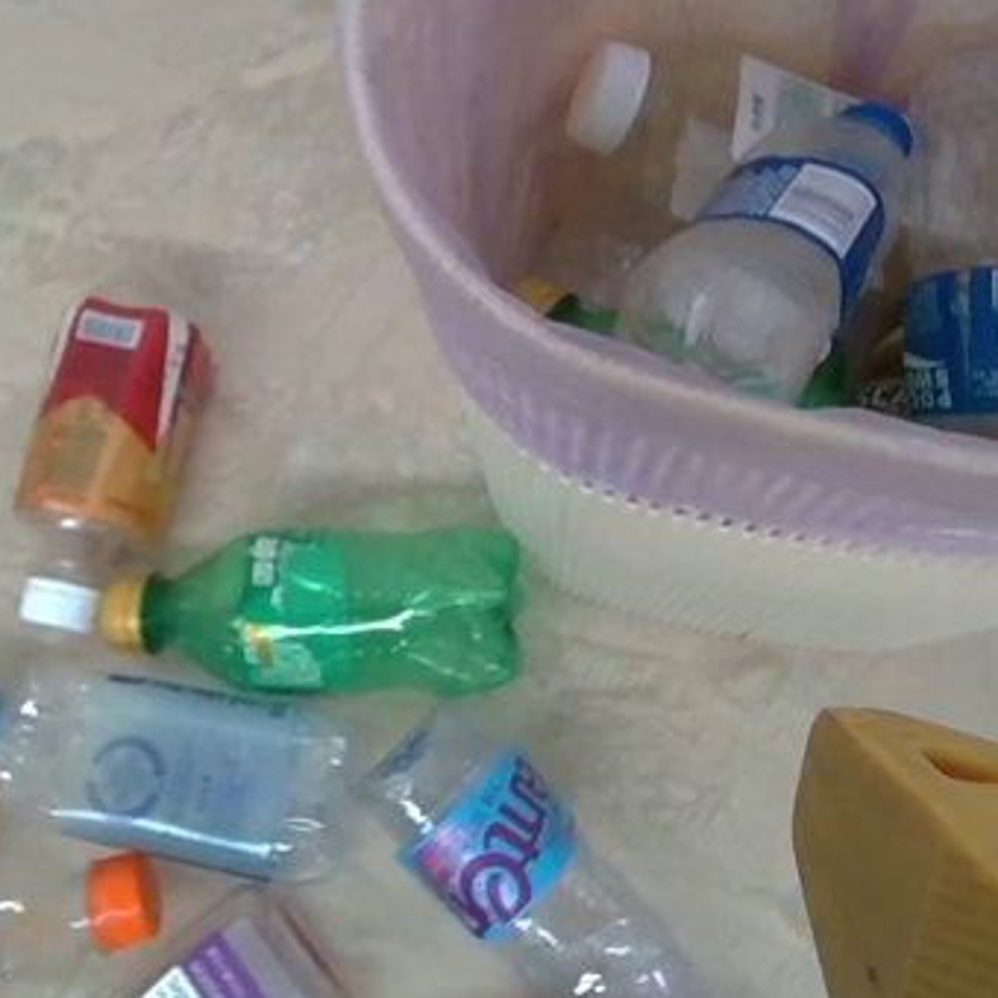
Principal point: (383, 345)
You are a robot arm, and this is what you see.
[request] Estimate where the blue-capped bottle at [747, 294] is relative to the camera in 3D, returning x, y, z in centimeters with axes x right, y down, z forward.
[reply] [10.2, -1.4, 32.4]
